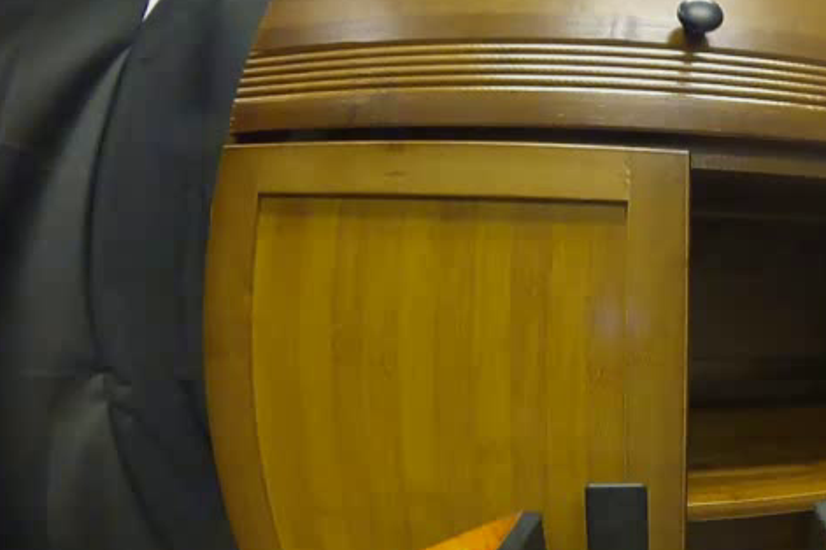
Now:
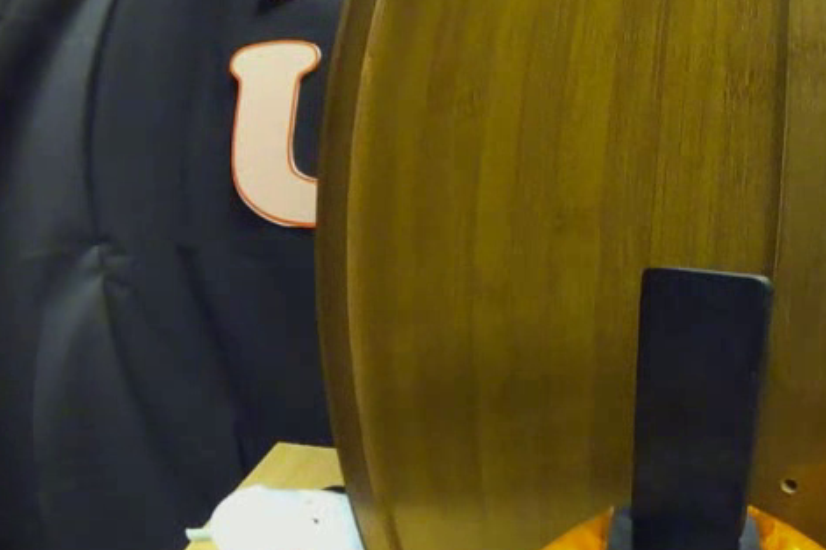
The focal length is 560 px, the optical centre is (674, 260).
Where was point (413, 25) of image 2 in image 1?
[327, 258]
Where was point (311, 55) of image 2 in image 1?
hidden
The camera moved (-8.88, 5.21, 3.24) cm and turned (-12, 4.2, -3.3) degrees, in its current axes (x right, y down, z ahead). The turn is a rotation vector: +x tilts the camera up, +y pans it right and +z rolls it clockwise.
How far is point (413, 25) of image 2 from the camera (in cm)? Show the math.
In image 1: (327, 258)
Lens distortion: too large to triangulate
Depth by eye ≈ 20.8 cm
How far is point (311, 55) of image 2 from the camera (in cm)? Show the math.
In image 1: hidden, so can't triangulate
Depth by eye ≈ 61.4 cm
